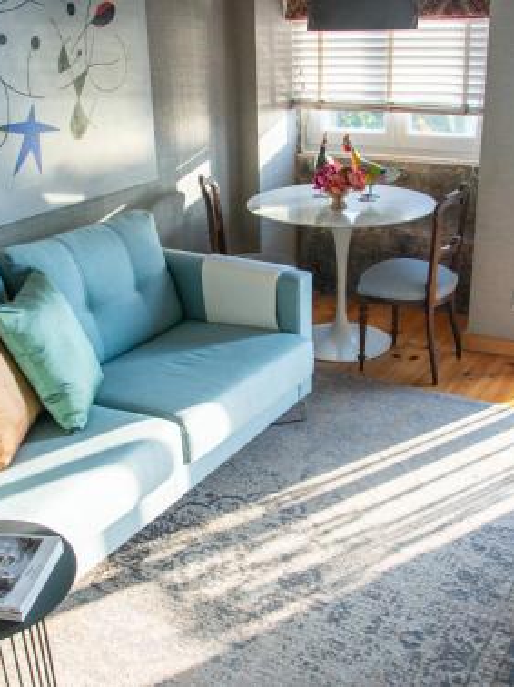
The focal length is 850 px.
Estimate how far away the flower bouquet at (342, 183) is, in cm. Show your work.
Edge pixels: (326, 158), (362, 191)
True size ≈ 21.8 cm
Size in the image = sqrt((362 - 326)^2 + (191 - 158)^2) = 49 px
Depth = focal length * true size / size in the image = 850 * 21.8 / 49 = 378.2 cm
